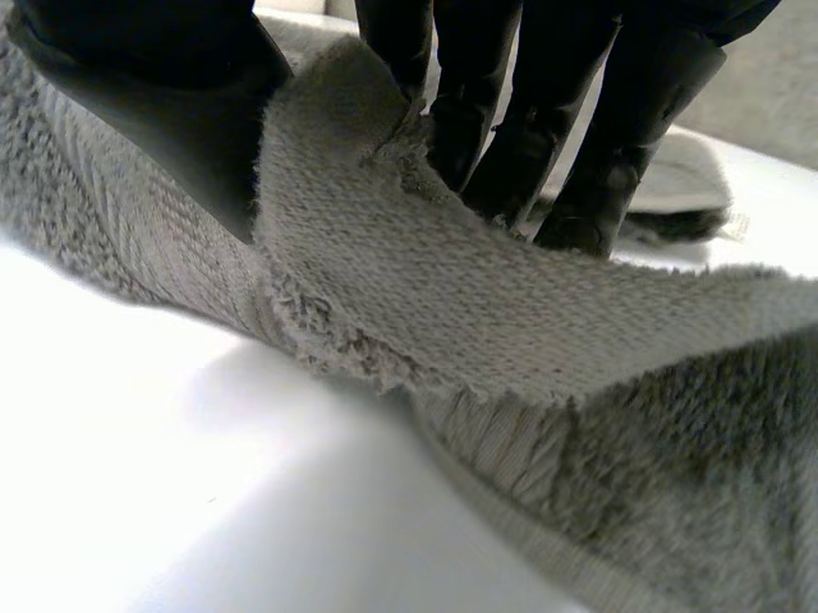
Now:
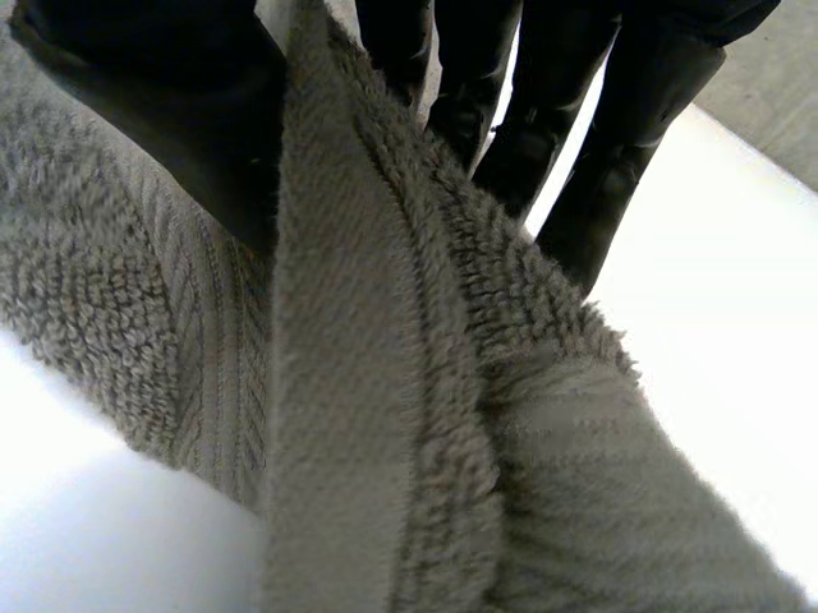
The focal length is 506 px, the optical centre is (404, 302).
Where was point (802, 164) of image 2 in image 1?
[693, 116]
